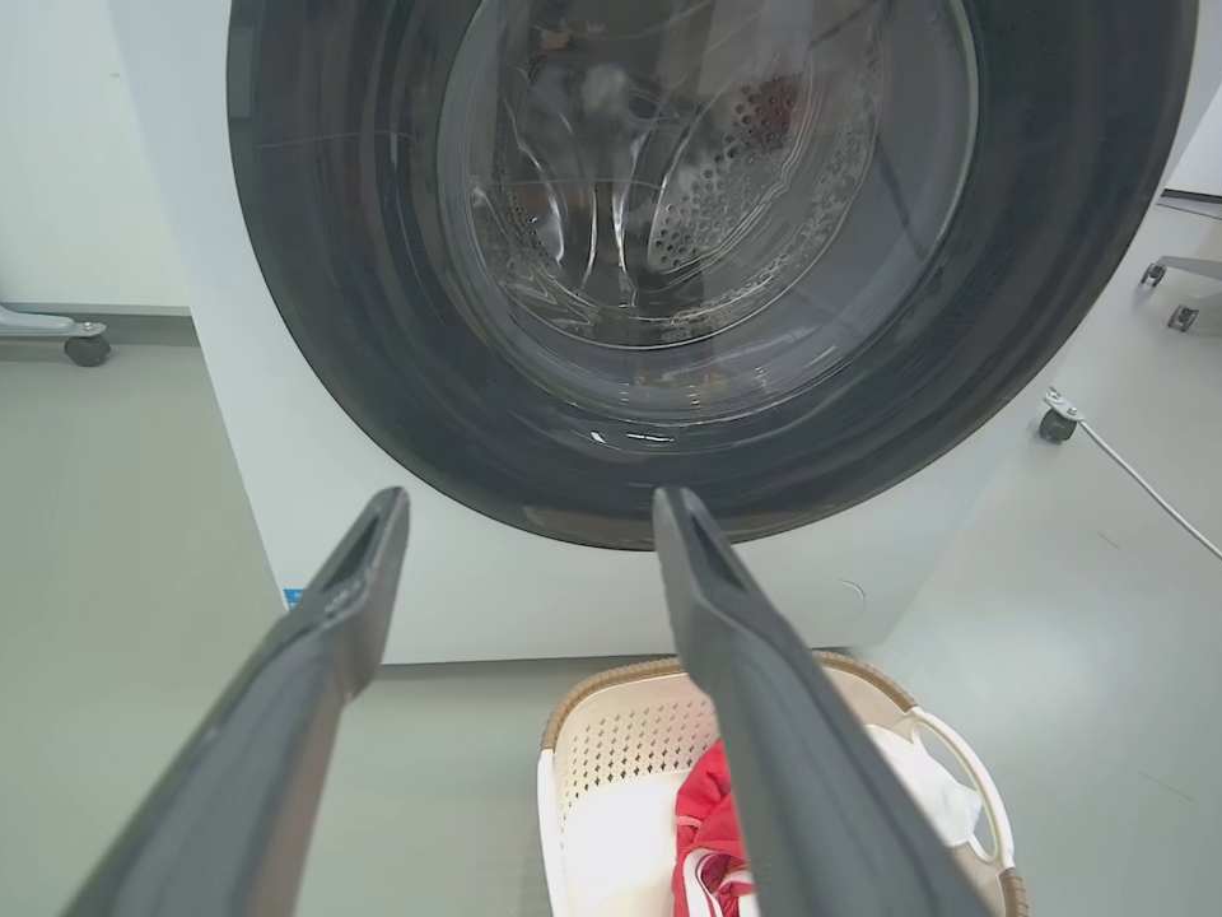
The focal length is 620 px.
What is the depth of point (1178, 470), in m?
1.073
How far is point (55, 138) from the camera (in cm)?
78.1
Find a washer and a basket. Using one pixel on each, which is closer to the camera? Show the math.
Washer: pixel (614, 246), depth ~ 41.5 cm
Basket: pixel (632, 730), depth ~ 53.9 cm
Depths: 41.5 < 53.9
Closer to the camera: washer
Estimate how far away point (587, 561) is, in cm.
55.1
